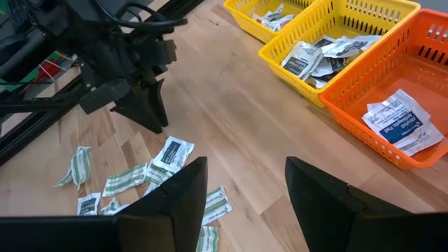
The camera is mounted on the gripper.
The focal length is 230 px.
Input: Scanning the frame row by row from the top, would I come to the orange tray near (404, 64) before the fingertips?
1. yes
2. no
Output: 1.
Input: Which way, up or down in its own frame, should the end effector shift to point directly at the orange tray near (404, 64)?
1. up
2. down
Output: 1.
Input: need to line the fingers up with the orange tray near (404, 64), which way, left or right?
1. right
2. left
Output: 1.
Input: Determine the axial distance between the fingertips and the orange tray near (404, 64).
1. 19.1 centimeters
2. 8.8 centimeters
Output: 1.
